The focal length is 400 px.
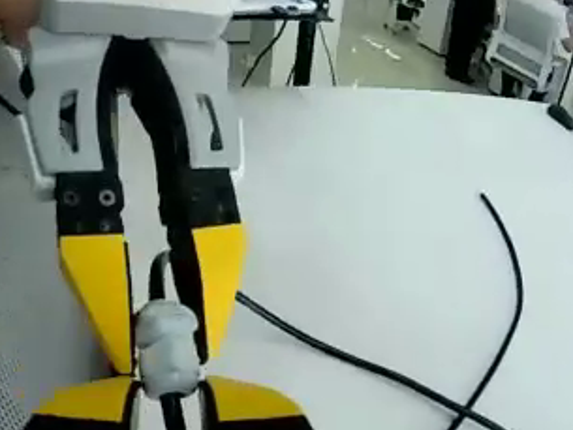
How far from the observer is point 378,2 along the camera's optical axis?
4.634 meters

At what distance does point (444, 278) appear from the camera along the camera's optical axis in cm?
36.9

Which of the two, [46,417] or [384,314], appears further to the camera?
[384,314]

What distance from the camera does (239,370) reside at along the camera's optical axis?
10.40 inches

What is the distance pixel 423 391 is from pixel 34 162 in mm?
293

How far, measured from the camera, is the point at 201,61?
0.151 m

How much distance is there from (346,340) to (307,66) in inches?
23.94

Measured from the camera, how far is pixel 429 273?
37.1cm

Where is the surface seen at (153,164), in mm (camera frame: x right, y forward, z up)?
(-149, 425, 58)

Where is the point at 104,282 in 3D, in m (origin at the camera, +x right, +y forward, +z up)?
(-0.060, 0.122, -0.023)

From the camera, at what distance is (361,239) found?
0.390 meters

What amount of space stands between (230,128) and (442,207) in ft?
1.213

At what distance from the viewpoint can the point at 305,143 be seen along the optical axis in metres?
0.509

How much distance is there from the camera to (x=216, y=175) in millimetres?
149

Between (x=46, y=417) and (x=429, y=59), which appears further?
(x=429, y=59)

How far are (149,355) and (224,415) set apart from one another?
38 mm

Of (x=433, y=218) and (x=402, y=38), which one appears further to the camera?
(x=402, y=38)

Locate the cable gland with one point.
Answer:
(166, 344)
